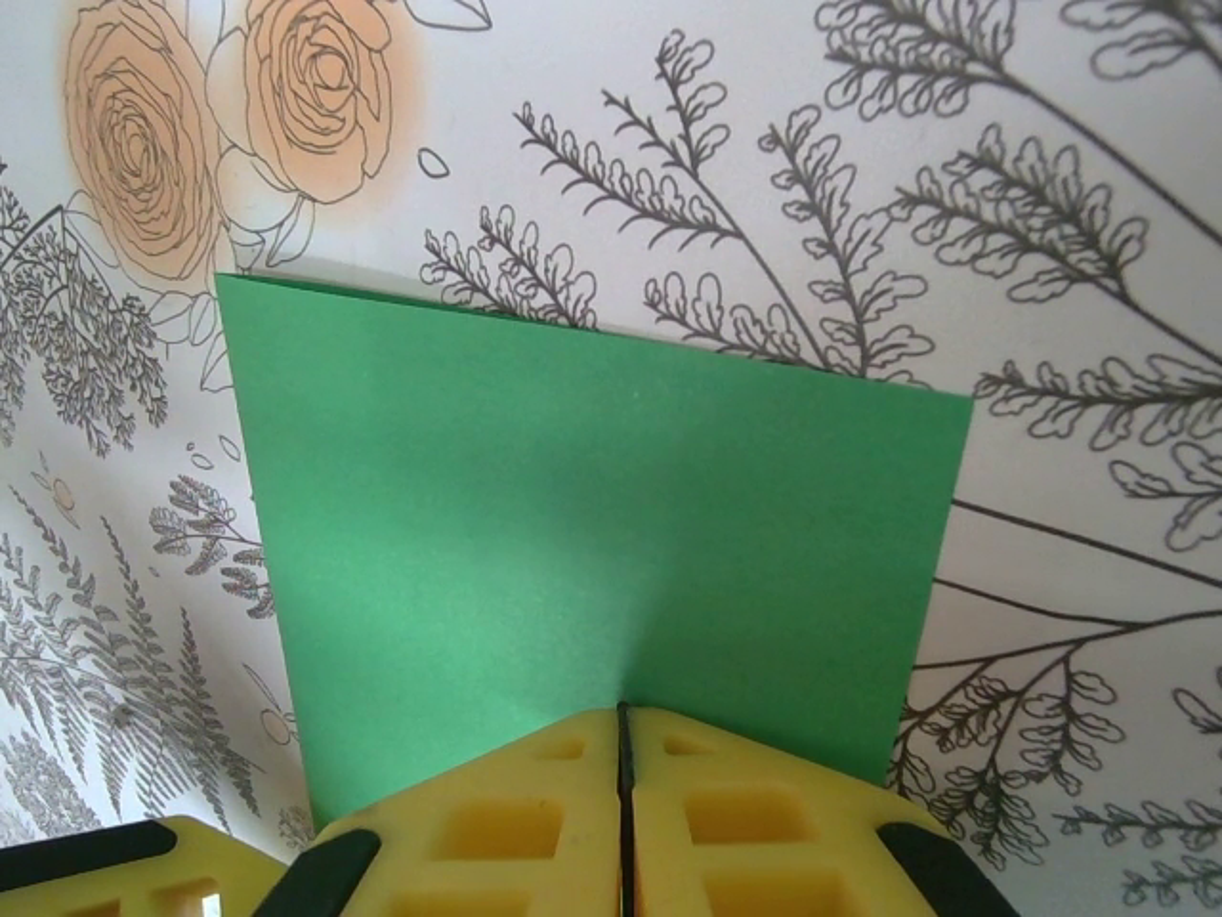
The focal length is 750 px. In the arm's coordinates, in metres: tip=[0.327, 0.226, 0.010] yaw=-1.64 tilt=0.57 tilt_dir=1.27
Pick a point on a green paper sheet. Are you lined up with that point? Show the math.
Green paper sheet: pixel (527, 526)
Spot straight below the gripper: (627, 740)
Offset right in the picture ≈ -0.012 m
Offset up in the picture ≈ 0.027 m
Picture right, in the arm's axes = (cos(yaw), sin(yaw)) = (cos(-1.64), sin(-1.64)) = (-0.069, -0.998)
Picture up, in the arm's axes = (-sin(yaw), cos(yaw)) = (0.998, -0.069)
Move = offset right × picture right + offset up × picture up = -0.012 × (-0.069, -0.998) + 0.027 × (0.998, -0.069) = (0.028, 0.010) m
Target = tip + move = (0.327, 0.226) + (0.028, 0.010) = (0.355, 0.236) m
Length of the move = √(0.028² + 0.010²) = 0.030 m
Lined up (within 0.02 m)? 0.030 ≥ 0.02, so no
